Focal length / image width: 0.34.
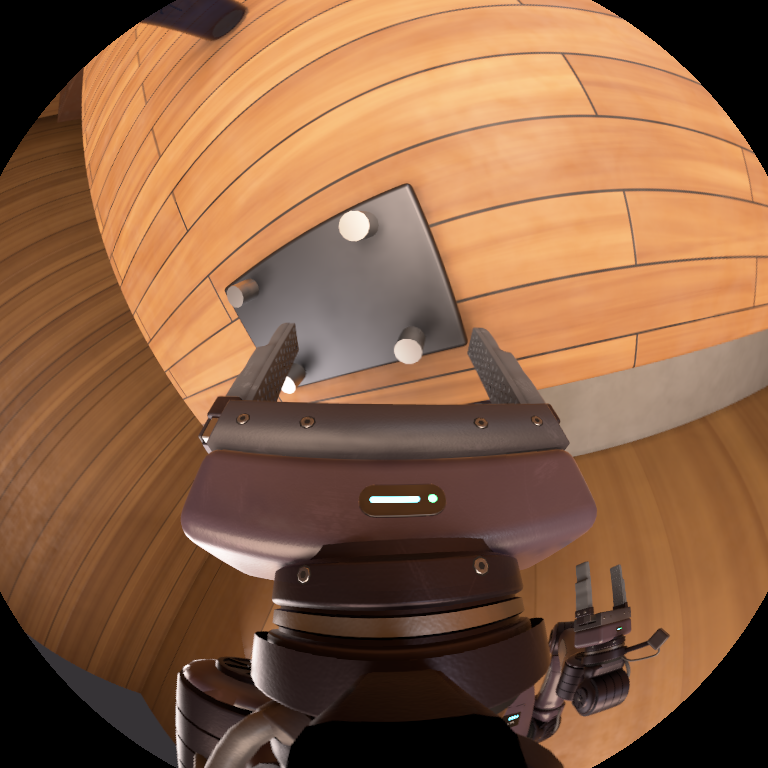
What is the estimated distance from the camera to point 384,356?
21.9cm

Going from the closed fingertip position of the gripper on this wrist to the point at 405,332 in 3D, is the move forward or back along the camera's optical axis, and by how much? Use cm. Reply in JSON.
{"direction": "forward", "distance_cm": 2.6}

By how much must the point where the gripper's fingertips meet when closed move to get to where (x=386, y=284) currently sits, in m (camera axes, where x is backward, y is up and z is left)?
(-0.021, 0.043, -0.001)

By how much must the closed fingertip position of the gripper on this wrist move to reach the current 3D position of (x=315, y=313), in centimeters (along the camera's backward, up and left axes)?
(-4.9, 3.0, 5.8)

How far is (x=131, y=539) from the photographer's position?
1.008 metres

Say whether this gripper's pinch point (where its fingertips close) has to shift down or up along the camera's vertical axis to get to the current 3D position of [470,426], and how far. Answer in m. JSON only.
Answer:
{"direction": "down", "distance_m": 0.041}

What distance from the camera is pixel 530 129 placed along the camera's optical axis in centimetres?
9.6

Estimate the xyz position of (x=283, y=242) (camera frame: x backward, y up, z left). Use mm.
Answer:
(-187, 118, 84)

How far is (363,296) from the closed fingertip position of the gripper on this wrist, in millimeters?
51

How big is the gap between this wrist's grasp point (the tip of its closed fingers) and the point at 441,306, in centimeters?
5.4

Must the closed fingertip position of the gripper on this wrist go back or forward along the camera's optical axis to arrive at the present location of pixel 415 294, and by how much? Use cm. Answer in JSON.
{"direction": "forward", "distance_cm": 2.1}

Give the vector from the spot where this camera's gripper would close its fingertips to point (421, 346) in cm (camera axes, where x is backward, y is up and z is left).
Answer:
(-1.9, -0.3, -2.6)

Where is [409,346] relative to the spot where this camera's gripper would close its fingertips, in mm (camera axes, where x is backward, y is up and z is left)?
(-18, -3, -17)

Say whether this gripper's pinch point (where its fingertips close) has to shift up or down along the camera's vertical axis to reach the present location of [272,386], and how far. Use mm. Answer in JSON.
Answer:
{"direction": "down", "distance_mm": 30}

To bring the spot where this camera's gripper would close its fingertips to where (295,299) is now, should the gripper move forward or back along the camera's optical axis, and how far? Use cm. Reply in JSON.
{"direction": "forward", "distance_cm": 4.5}

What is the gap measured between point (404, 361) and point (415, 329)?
0.026 m

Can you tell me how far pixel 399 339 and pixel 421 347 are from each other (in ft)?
0.054

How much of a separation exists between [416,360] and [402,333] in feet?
0.075

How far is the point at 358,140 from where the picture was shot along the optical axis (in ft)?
0.423

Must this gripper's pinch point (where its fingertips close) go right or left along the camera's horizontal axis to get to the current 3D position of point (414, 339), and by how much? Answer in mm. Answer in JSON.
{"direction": "right", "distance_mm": 20}
